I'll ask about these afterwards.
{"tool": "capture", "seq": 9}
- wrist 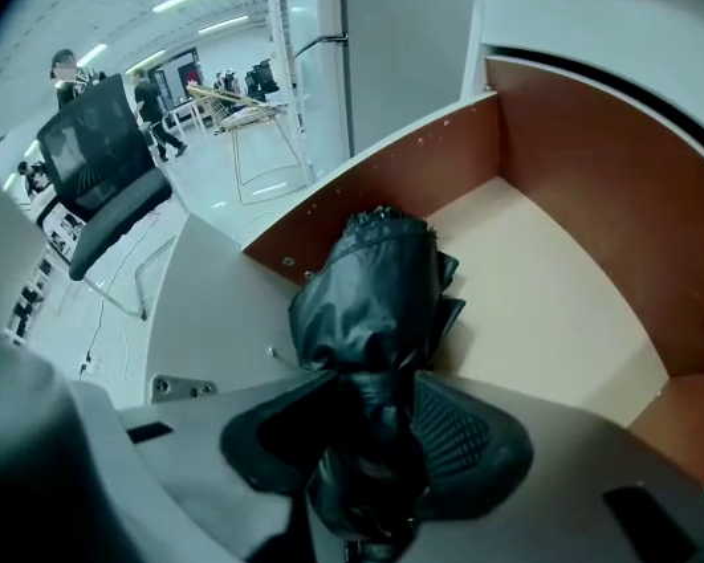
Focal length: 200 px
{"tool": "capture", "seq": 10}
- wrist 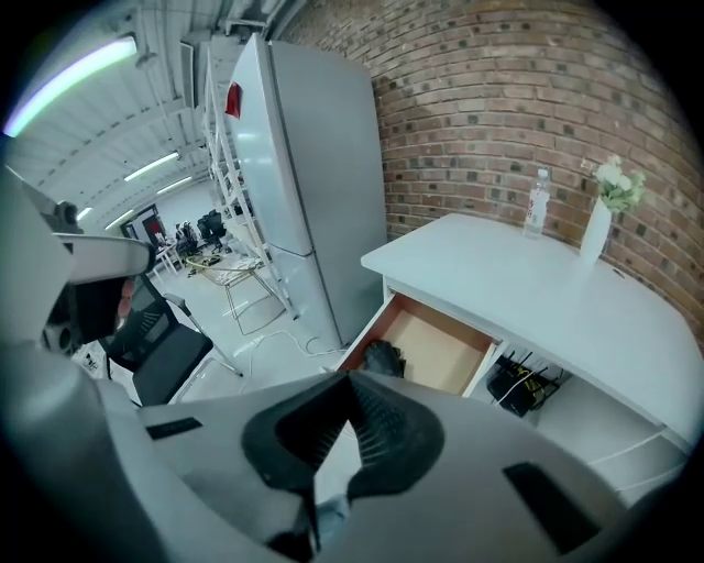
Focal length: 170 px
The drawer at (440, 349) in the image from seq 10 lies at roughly 41cm from the camera.
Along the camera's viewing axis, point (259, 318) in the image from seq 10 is 137cm out.
